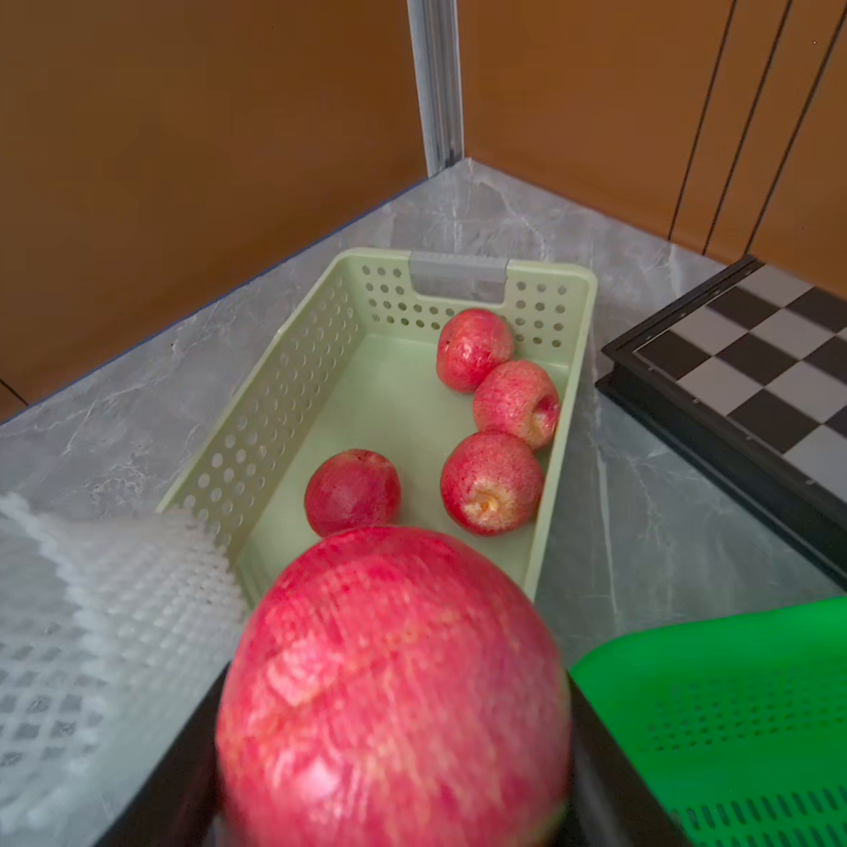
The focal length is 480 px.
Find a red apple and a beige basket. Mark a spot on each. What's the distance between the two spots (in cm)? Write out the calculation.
Red apple: pixel (393, 713), depth ≈ 6.6 cm
Beige basket: pixel (341, 386), depth ≈ 43.1 cm
Difference in the image plane ≈ 7.9 cm
Depth difference = 43.1 - 6.6 = 36.5 cm
Total distance = √(difference in the image plane² + depth difference²) = √(7.9² + 36.5²) = 37.3 cm
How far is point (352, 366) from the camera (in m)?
0.443
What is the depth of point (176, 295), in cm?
59.2
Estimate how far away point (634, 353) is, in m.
0.348
